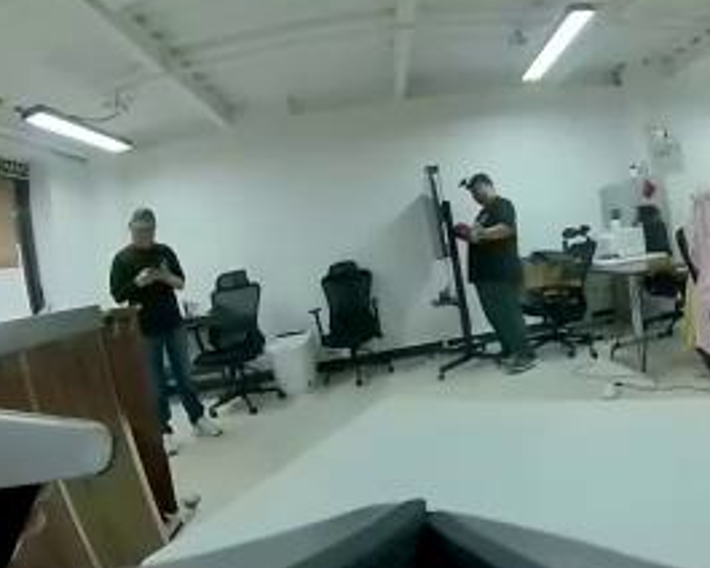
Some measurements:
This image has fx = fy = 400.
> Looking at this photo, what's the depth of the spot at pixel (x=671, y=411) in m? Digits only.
0.51
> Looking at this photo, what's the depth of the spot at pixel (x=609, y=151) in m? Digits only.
3.64
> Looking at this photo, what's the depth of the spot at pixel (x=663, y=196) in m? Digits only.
3.19
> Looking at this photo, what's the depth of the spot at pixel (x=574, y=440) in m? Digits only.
0.53
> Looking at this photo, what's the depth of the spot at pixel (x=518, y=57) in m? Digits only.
3.45
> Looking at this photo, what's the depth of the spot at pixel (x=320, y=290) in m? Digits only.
4.10
